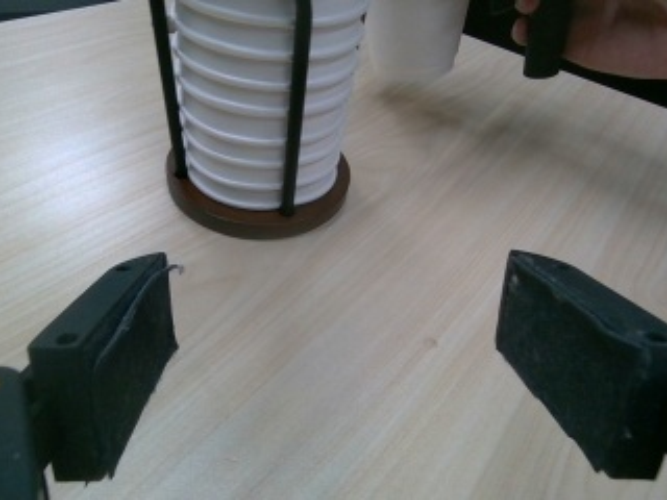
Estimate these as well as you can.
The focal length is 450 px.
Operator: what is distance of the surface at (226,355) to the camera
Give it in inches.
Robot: 7.3 in
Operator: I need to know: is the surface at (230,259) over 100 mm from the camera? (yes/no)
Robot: yes
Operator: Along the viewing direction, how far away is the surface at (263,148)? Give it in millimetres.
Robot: 208 mm
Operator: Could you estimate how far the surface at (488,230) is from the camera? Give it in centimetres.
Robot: 27.4 cm
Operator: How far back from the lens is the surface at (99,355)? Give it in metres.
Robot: 0.064 m
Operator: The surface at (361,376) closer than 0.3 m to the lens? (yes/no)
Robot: yes
